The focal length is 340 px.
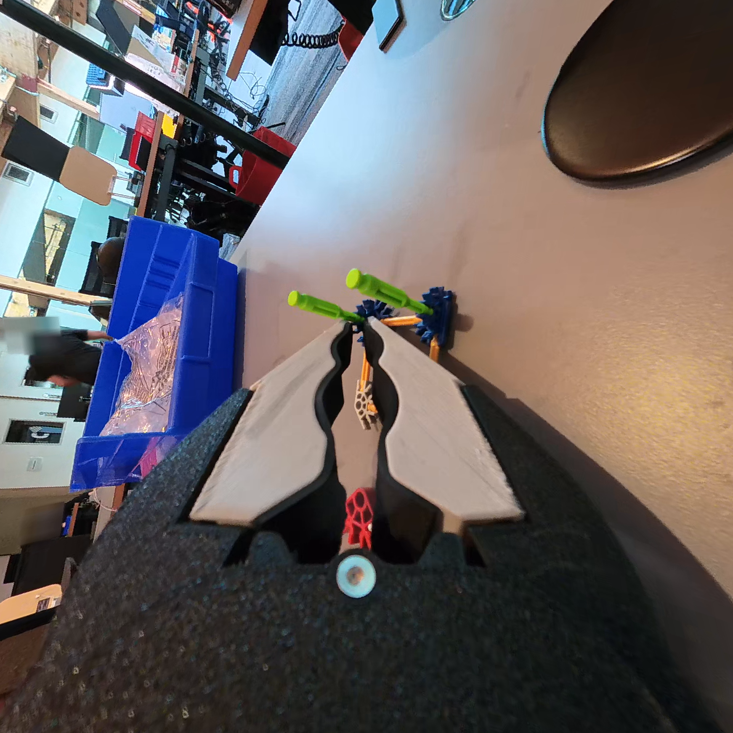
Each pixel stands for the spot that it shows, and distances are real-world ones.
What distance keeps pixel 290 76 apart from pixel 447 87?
355.8cm

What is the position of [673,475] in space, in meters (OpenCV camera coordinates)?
(0.066, 0.024, 0.075)

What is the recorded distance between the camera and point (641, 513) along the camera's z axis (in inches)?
3.07

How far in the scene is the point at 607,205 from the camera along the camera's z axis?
0.306 ft

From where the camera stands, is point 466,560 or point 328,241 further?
point 328,241

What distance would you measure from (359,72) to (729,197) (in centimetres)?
23.5

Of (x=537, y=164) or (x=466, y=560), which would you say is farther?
(x=537, y=164)

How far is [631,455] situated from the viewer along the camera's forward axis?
81 mm

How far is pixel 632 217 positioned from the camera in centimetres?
8.8

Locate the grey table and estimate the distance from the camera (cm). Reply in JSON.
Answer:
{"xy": [571, 349], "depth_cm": 9.5}

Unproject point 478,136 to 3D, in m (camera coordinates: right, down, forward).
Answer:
(0.044, -0.091, 0.133)

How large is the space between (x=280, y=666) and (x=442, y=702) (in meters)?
0.020

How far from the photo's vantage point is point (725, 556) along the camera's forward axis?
6.7 cm

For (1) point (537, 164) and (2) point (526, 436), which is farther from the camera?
(1) point (537, 164)

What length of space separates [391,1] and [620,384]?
256 millimetres

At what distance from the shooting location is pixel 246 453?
76 millimetres

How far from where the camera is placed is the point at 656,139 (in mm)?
82

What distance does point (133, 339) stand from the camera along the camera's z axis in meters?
0.388
